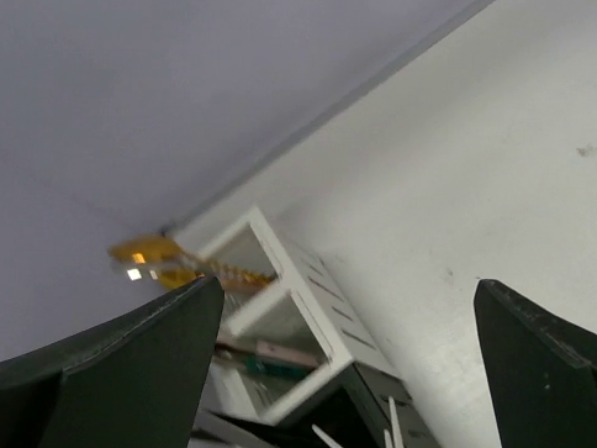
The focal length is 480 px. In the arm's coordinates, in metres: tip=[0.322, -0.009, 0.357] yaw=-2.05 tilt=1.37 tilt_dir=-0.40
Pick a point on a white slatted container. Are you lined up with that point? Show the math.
White slatted container: at (301, 289)
Where the gripper would land, going straight down: (490, 417)
Gap right in the picture ≈ -0.133 m
Gap up in the picture ≈ 0.094 m
Picture right, in the arm's axes = (cos(yaw), sin(yaw)) = (cos(-2.05), sin(-2.05)) = (-0.461, -0.887)
Picture up, in the arm's axes = (-sin(yaw), cos(yaw)) = (0.887, -0.461)
Move = gap right × picture right + gap up × picture up = -0.133 × (-0.461, -0.887) + 0.094 × (0.887, -0.461) = (0.145, 0.075) m
Goal = tip + move = (0.322, -0.009) + (0.145, 0.075) = (0.467, 0.066) m
Distance to move = √(0.145² + 0.075²) = 0.163 m
Lined up (within 0.02 m)? 0.163 ≥ 0.02, so no
